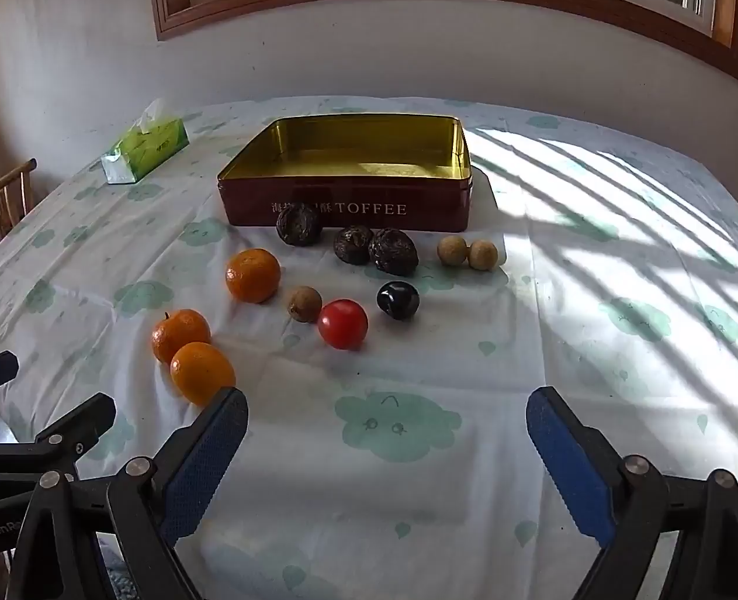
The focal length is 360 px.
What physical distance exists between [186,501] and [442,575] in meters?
0.127

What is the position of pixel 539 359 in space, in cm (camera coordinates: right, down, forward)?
(10.8, 3.9, 20.9)

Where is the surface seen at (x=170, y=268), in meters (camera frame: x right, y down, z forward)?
(-0.183, -0.027, 0.295)

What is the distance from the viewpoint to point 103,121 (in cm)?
97.0

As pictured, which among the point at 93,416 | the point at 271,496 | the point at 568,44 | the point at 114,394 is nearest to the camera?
the point at 93,416

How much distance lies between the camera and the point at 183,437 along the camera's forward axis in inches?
3.24

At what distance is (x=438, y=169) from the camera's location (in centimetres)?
39.0

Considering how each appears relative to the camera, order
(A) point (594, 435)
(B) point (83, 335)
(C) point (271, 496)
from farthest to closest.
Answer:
(B) point (83, 335) > (C) point (271, 496) > (A) point (594, 435)

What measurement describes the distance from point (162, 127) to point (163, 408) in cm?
48.4

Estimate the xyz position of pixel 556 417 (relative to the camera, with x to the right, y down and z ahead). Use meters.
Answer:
(0.053, 0.034, 0.089)

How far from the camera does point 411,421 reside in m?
0.190

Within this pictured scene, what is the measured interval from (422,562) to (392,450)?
0.063 meters

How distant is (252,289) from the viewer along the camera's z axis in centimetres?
24.5

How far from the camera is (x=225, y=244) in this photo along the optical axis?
1.022ft

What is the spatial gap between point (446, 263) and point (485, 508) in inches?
6.96

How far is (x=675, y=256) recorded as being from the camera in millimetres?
270

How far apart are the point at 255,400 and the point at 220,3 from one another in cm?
95.2

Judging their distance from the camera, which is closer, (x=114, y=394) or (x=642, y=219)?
(x=114, y=394)

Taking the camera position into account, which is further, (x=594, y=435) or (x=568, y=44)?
(x=568, y=44)

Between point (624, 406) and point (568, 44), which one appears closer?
point (624, 406)

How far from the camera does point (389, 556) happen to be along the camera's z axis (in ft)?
0.457

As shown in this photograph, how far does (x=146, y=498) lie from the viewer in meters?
0.059

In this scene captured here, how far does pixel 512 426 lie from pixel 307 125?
0.412m
